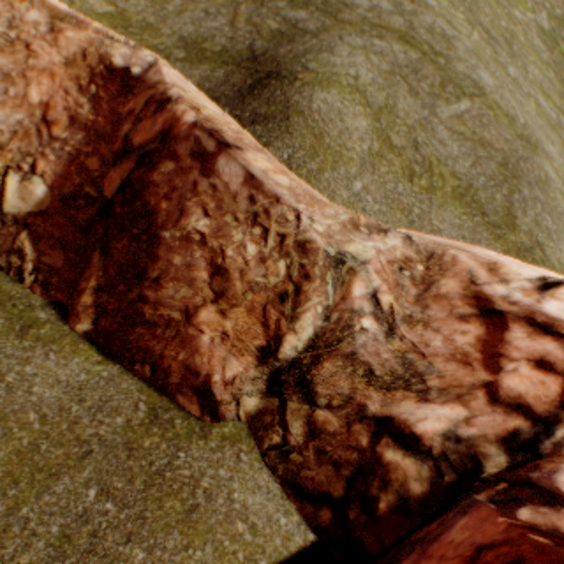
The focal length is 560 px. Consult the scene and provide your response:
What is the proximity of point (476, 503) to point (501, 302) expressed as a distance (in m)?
3.38

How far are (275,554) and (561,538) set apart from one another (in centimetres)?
288

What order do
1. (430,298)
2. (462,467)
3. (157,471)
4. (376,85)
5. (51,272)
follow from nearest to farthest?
(462,467) < (157,471) < (430,298) < (51,272) < (376,85)

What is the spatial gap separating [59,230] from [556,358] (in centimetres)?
723

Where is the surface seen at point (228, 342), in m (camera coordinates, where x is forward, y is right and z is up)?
(7.27, -0.68, -0.84)

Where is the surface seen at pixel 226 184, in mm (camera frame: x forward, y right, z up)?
(8105, -747, 1253)

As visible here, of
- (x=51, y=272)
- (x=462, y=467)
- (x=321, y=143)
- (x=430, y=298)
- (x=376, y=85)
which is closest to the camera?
(x=462, y=467)

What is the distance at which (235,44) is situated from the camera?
13728 mm

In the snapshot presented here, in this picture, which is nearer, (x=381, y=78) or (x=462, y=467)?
(x=462, y=467)

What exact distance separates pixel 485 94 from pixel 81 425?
11.9 meters

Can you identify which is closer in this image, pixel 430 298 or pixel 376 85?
pixel 430 298

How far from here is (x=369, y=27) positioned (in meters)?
14.8

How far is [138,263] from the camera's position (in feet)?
26.0

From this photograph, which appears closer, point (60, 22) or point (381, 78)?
point (60, 22)

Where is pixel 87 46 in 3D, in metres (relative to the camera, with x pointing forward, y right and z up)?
(11.08, -3.47, 4.07)

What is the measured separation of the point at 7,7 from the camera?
1132 centimetres

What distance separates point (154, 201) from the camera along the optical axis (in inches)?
322

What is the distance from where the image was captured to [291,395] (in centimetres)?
692

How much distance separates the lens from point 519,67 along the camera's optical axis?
68.5 ft

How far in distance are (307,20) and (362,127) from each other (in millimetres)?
4600

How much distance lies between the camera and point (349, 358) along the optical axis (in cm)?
696

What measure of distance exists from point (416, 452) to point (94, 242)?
18.2 ft

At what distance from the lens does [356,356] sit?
22.8 feet
